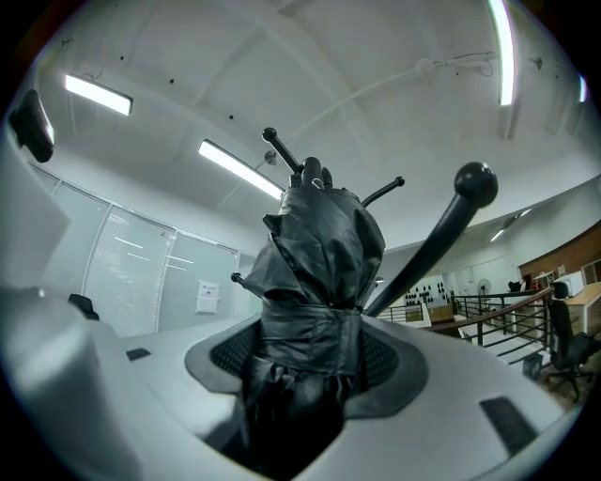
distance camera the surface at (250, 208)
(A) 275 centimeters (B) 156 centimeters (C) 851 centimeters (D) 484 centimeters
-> A
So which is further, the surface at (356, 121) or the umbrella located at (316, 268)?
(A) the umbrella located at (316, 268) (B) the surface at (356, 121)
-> B
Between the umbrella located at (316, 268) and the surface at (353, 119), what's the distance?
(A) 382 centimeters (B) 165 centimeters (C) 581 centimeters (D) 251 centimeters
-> D
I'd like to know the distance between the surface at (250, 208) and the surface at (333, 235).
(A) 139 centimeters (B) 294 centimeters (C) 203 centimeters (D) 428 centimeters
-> B
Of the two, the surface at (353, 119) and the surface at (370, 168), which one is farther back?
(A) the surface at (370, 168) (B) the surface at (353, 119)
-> A
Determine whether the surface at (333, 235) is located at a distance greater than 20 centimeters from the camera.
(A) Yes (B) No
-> B
